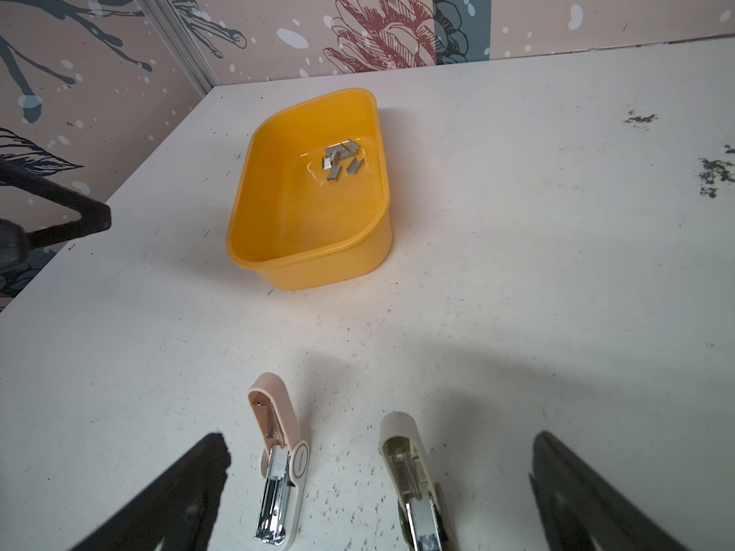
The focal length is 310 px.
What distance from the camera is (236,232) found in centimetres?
31.1

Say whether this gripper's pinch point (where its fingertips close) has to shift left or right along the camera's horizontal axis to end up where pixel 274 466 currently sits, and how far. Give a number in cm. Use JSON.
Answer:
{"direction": "left", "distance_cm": 7.0}

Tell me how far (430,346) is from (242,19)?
0.691m

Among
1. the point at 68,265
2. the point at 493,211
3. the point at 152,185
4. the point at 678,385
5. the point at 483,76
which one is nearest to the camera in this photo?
the point at 678,385

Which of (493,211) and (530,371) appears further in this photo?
(493,211)

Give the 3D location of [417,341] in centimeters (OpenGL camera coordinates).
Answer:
(4.4, -5.3, -26.6)

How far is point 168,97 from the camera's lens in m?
0.690

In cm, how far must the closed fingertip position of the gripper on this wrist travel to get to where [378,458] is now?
15.6

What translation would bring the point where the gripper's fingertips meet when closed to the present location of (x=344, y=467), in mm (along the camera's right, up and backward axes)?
(-19, -85, -139)

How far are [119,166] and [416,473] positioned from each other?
0.759m

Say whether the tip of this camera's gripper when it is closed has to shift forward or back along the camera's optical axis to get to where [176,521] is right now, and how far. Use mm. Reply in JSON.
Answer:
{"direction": "back", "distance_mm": 20}

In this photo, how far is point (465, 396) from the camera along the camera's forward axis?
23.3 cm

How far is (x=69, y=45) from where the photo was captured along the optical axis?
1.783 ft

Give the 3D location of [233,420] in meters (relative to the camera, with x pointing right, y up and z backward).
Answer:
(-0.117, -0.119, -0.279)

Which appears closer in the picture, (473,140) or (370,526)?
(370,526)

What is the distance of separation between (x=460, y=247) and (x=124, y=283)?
0.435m

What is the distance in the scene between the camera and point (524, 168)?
0.329m

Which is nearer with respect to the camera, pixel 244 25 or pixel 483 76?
pixel 483 76

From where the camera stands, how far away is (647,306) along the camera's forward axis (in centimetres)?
22.7

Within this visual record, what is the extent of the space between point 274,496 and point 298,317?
141 millimetres

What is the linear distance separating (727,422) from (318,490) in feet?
0.884

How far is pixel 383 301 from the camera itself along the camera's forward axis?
295mm

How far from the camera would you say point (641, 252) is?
0.814 feet

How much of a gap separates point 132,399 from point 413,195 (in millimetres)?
357

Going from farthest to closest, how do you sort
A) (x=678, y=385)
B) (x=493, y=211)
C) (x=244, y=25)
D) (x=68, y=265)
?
(x=244, y=25) → (x=68, y=265) → (x=493, y=211) → (x=678, y=385)

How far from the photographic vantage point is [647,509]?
0.175 m

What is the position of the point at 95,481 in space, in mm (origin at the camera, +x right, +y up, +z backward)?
(-242, -172, -288)
